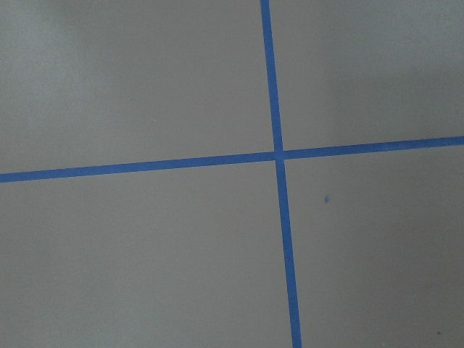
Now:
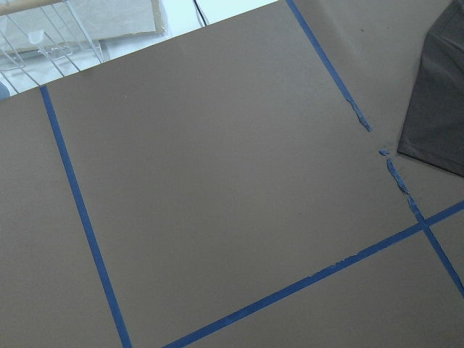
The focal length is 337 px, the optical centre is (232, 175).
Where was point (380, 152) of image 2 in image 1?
out of view
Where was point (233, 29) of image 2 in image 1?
out of view
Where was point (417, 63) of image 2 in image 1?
out of view
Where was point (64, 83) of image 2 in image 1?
out of view
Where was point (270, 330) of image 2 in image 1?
[423, 174]
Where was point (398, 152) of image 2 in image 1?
out of view
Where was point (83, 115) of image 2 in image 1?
out of view
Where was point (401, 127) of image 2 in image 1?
out of view
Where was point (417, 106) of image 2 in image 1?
out of view
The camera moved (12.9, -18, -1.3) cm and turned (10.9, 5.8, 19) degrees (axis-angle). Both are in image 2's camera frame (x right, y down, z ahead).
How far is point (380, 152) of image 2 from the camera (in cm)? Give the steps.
Same point in image 1: out of view, so can't triangulate
Depth by eye: about 47.4 cm
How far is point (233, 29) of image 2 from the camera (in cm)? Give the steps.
Same point in image 1: out of view, so can't triangulate
Depth by eye: about 52.5 cm
